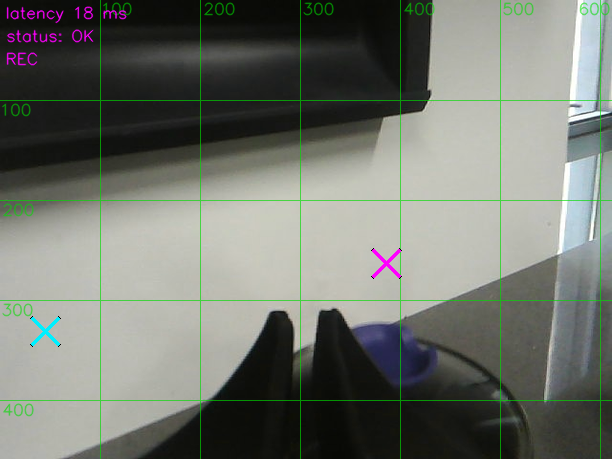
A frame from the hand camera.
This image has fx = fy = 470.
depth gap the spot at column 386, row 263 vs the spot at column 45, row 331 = 0.21 m
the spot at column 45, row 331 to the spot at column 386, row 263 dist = 0.40 m
